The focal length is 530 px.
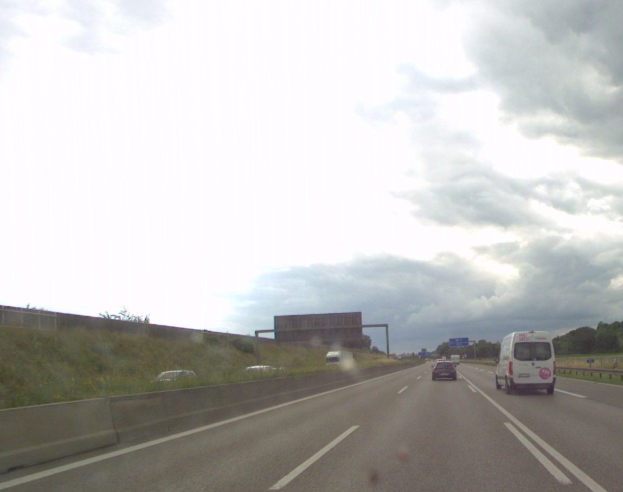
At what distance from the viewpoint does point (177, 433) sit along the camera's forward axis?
12.1m

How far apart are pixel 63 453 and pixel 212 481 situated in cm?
378

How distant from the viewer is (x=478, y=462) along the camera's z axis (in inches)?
270

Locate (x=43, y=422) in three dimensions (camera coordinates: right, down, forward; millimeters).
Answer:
(-4211, 2883, 9323)

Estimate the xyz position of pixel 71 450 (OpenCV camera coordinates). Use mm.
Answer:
(-3984, 3469, 9616)

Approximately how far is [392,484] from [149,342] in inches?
2731

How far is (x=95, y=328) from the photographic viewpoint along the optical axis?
6493 centimetres

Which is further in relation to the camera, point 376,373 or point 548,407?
point 376,373

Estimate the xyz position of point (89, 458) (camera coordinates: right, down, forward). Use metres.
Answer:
(-3.60, 3.52, 9.31)

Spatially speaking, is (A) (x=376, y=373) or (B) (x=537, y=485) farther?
(A) (x=376, y=373)

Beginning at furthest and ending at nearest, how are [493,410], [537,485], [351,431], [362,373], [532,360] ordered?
[362,373]
[532,360]
[493,410]
[351,431]
[537,485]

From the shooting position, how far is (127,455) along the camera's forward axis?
30.5 feet

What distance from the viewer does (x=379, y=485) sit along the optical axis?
231 inches

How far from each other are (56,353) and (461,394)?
42.1 metres

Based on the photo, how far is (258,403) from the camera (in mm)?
18168

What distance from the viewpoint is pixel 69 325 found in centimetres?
6131

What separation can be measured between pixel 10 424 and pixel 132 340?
204ft

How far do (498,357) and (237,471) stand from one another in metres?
18.8

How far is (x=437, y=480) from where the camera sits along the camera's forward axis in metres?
5.97

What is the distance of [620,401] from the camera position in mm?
14679

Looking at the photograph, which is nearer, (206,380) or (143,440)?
(143,440)

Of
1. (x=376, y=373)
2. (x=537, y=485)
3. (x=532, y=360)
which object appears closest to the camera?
(x=537, y=485)

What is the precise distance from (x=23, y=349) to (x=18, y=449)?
45782mm
